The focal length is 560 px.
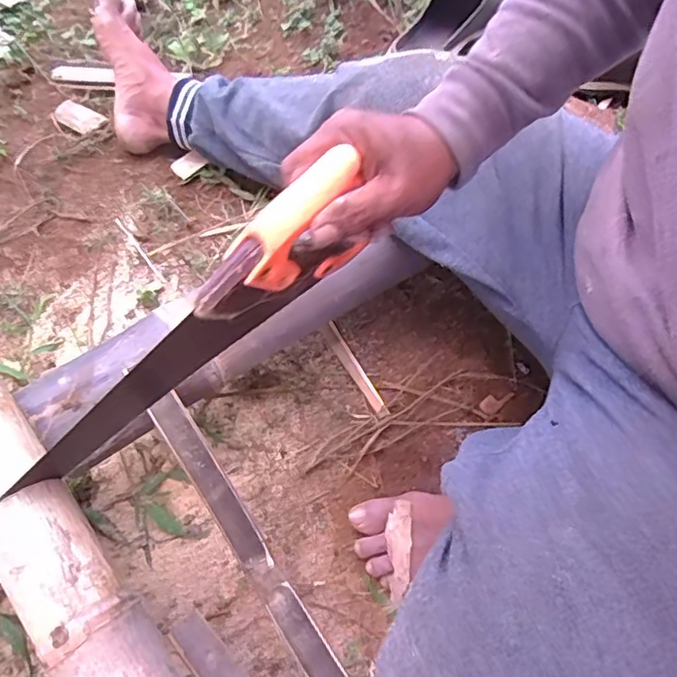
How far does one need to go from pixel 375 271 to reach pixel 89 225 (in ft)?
1.333

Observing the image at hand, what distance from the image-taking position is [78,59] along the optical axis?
869 mm

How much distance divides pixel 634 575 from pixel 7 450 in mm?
421

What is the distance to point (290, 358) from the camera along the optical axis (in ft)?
2.122

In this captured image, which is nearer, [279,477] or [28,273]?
[279,477]

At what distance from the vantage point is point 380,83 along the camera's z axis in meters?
0.574

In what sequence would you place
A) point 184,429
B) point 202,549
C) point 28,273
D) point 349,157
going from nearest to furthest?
1. point 349,157
2. point 184,429
3. point 202,549
4. point 28,273

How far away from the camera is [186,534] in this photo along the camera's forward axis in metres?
0.567

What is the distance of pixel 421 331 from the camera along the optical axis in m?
0.655

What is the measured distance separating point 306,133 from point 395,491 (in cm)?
40.7

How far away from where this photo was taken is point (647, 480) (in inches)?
8.42

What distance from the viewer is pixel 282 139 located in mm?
634

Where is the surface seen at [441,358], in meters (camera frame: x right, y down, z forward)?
(0.116, 0.023, 0.631)

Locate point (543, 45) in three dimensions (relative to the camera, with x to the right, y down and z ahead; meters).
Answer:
(0.129, -0.184, 0.359)

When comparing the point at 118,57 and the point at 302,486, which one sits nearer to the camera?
the point at 302,486

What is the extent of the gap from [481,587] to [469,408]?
45.0 cm

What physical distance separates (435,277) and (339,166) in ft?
1.197

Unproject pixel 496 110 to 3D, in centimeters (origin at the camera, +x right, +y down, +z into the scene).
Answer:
(10.2, -14.8, 36.8)

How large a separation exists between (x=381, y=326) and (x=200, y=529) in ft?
0.993

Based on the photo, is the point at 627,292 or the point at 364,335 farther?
the point at 364,335

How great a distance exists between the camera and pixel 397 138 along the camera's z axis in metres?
0.354

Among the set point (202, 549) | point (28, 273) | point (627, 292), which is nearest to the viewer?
point (627, 292)

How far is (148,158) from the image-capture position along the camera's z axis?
78.0cm
